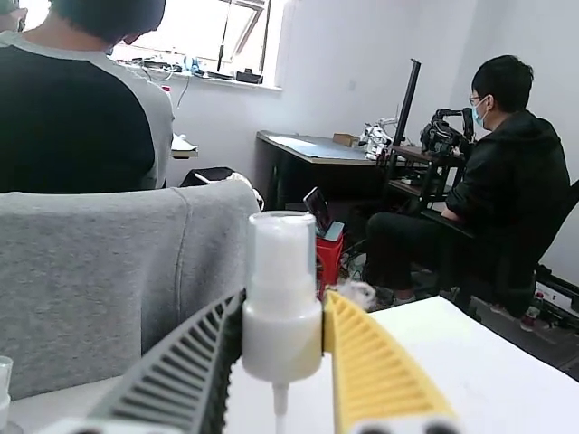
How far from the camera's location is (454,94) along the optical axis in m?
2.818

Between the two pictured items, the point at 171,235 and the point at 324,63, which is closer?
the point at 171,235

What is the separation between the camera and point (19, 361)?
0.380m

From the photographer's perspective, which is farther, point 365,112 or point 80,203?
point 365,112

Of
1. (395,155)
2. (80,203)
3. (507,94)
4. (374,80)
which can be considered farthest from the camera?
(374,80)

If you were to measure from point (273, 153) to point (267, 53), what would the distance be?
628mm

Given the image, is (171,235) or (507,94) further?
(507,94)

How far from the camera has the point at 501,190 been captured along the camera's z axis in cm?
141.9

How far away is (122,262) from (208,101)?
7.283ft

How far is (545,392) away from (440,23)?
9.532ft

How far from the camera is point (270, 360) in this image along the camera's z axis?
11.6 cm

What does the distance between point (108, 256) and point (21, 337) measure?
4.08 inches

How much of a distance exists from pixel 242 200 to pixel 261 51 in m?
2.350

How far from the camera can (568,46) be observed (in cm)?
219.5

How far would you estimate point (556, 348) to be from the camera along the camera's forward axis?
173.5 centimetres

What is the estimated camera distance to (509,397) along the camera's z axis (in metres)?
0.496

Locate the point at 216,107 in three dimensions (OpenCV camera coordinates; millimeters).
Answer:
(-456, -679, 2502)

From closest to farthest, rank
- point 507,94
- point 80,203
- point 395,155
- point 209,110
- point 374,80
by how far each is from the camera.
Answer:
point 80,203
point 507,94
point 395,155
point 209,110
point 374,80

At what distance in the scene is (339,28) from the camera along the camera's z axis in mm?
2707

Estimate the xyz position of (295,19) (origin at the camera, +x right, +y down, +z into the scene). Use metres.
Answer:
(0.027, -1.241, 2.561)

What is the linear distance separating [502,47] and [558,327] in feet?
5.524

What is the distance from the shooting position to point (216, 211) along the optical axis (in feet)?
1.520

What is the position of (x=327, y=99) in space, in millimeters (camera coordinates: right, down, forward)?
(255, -817, 2827)
